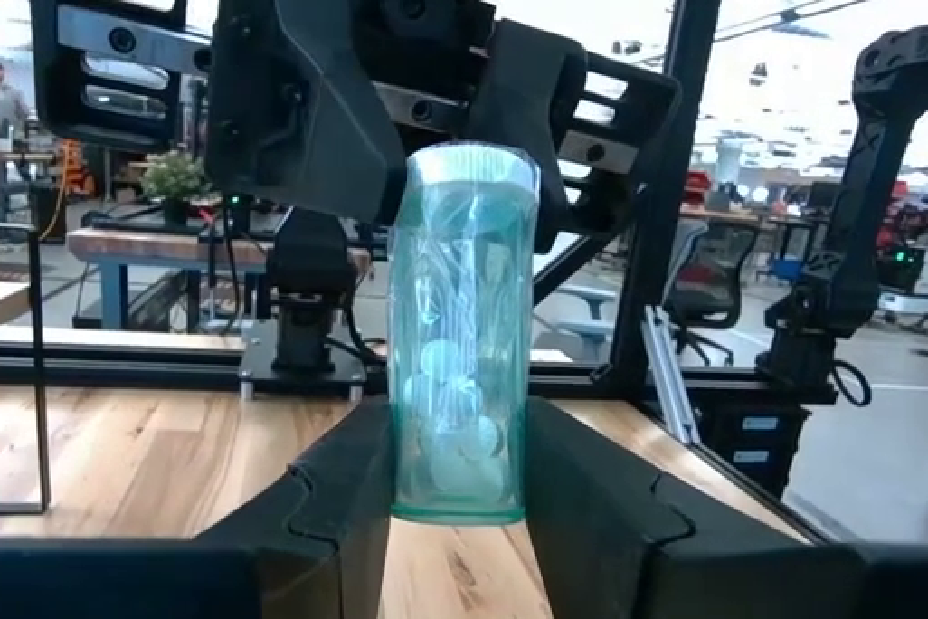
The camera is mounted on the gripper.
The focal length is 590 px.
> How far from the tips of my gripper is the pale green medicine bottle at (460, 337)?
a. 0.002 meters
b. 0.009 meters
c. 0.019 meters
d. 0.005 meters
c
